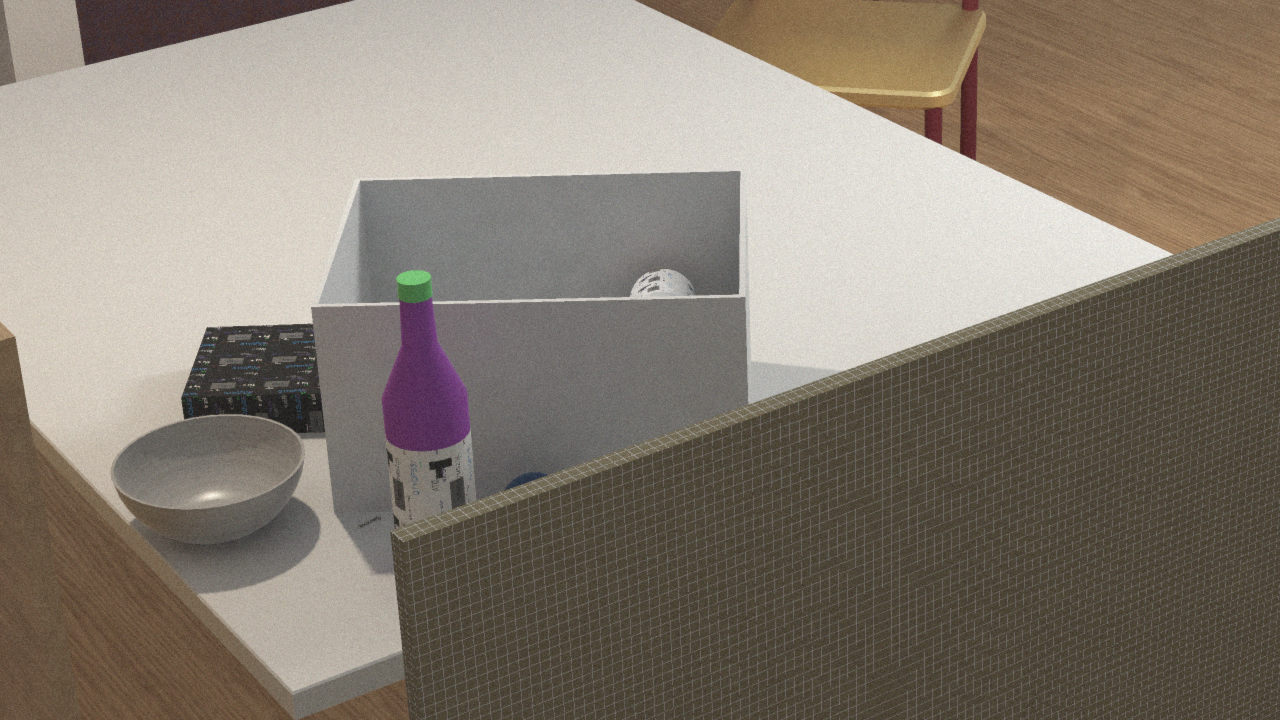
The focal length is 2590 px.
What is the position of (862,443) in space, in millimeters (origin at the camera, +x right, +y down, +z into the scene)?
(180, 68, 2098)

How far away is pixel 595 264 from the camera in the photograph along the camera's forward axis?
267.8 centimetres

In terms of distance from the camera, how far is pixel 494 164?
323.8 cm

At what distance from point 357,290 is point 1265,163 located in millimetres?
2727

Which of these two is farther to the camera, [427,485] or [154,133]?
[154,133]

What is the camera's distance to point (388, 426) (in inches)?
89.87

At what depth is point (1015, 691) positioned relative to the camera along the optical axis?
231.9 cm

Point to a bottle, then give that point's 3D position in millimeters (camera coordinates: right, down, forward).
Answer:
[425, 415], at (-187, 48, 2258)

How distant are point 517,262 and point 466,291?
0.210 feet

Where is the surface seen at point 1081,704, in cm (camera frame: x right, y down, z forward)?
(40.6, 31.7, 237.8)

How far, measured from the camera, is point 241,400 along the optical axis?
8.575 ft

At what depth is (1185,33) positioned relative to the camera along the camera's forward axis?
217.82 inches

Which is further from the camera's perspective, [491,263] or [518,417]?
[491,263]

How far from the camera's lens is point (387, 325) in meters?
2.390

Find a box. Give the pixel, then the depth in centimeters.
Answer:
[257, 375], 264.9 centimeters

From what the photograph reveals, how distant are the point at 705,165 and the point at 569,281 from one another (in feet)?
1.847

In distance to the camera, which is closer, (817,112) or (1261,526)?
(1261,526)

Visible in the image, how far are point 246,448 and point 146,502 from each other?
16.8 cm

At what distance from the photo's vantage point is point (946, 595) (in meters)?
2.221
